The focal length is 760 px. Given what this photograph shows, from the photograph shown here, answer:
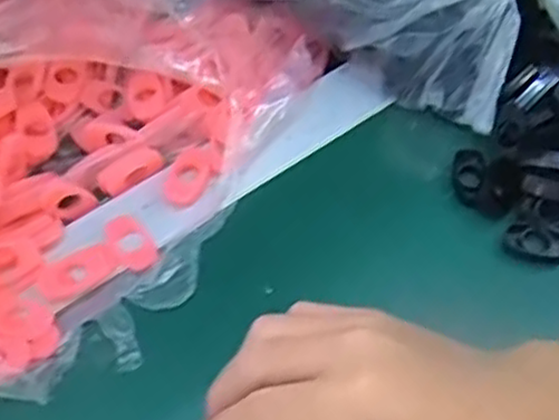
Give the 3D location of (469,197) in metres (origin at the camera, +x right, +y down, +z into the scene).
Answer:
(0.098, -0.007, 0.392)

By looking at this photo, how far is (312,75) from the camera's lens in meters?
0.44

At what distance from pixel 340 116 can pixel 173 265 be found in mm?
130

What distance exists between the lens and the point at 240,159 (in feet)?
1.30

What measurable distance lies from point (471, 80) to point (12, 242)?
0.814 feet

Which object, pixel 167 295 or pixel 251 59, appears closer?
pixel 167 295

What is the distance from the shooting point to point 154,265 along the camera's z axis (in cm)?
37.7

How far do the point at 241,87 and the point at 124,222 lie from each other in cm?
10.0

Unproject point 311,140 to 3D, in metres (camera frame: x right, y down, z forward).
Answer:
(0.018, -0.039, 0.425)

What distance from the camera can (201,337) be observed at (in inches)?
13.96

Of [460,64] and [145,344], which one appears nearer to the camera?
[145,344]

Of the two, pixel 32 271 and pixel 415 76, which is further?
pixel 415 76

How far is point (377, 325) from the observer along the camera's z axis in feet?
0.97

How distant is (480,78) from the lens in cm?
40.5

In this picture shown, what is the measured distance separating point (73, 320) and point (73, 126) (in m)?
0.12

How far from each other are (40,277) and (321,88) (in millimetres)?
184

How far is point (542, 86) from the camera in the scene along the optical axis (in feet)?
1.29

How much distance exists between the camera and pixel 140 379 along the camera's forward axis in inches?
13.63

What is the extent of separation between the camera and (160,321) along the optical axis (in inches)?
14.16

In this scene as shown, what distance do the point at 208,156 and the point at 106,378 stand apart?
0.12m

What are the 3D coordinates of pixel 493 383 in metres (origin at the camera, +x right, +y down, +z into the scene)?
(0.081, 0.066, 0.286)
